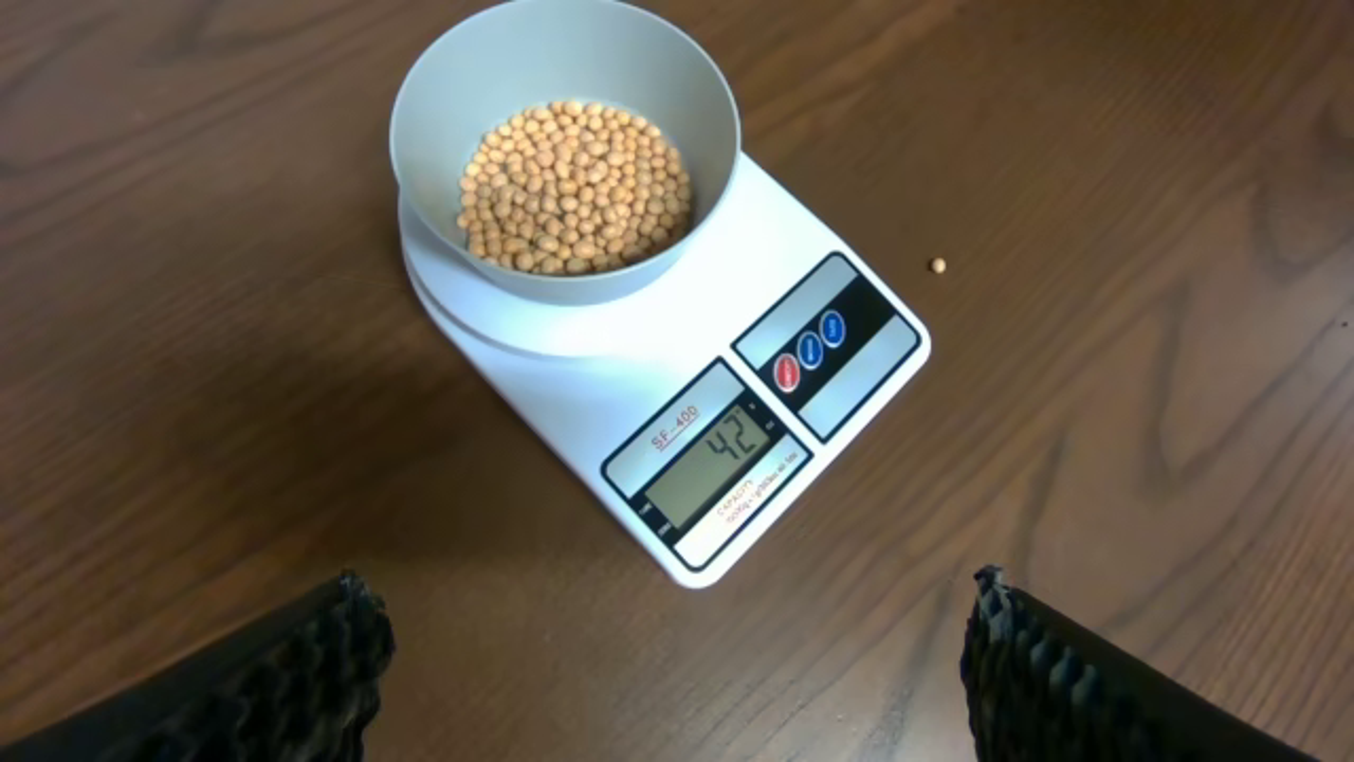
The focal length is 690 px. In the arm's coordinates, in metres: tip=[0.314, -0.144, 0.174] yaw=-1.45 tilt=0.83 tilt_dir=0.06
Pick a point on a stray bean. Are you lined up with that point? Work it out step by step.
Stray bean: pixel (938, 267)
Going straight down, the gripper lands at: (647, 639)
Gap right in the image ≈ 0.133 m
Gap up in the image ≈ 0.167 m
Image right, in the arm's axes = (cos(yaw), sin(yaw)) = (cos(-1.45), sin(-1.45)) = (0.121, -0.993)
Image up, in the arm's axes = (-sin(yaw), cos(yaw)) = (0.993, 0.121)
Move = gap right * image right + gap up * image up = 0.133 * (0.121, -0.993) + 0.167 * (0.993, 0.121) = (0.182, -0.112) m
New position = tip + move = (0.314, -0.144) + (0.182, -0.112) = (0.496, -0.256) m
Length of the move = sqrt(0.182^2 + (-0.112)^2) = 0.214 m
Lined up (within 0.02 m)? 0.214 >= 0.02, so no
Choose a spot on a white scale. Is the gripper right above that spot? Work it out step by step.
White scale: pixel (633, 382)
Going straight down, the gripper lands at: (647, 639)
Gap right in the image ≈ -0.009 m
Gap up in the image ≈ 0.095 m
Image right, in the arm's axes = (cos(yaw), sin(yaw)) = (cos(-1.45), sin(-1.45)) = (0.121, -0.993)
Image up, in the arm's axes = (-sin(yaw), cos(yaw)) = (0.993, 0.121)
Move = gap right * image right + gap up * image up = -0.009 * (0.121, -0.993) + 0.095 * (0.993, 0.121) = (0.093, 0.020) m
New position = tip + move = (0.314, -0.144) + (0.093, 0.020) = (0.407, -0.124) m
Length of the move = sqrt(0.093^2 + 0.020^2) = 0.095 m
Lined up (within 0.02 m)? 0.095 >= 0.02, so no
